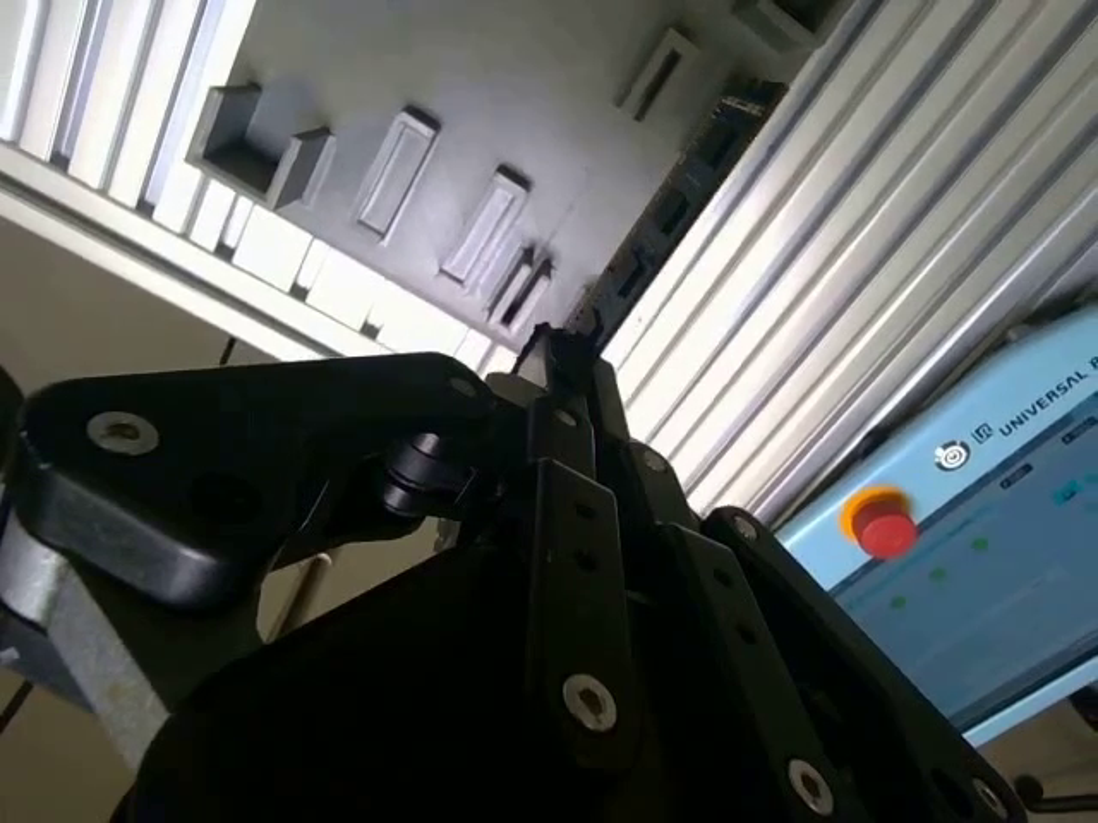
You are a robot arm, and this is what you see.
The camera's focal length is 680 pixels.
Which side of the red button at [884, 523] is the grey holder tray at [500, 103] on in the image, left or right?
[A] right [B] left

B

Measured from the grey holder tray at [500, 103], is the red button at [884, 523] up or down in the camera frame?
[A] up [B] down

B

For grasp planning: is the width of the red button at [884, 523] less than 1.2 centimeters?
[A] Yes [B] No

B

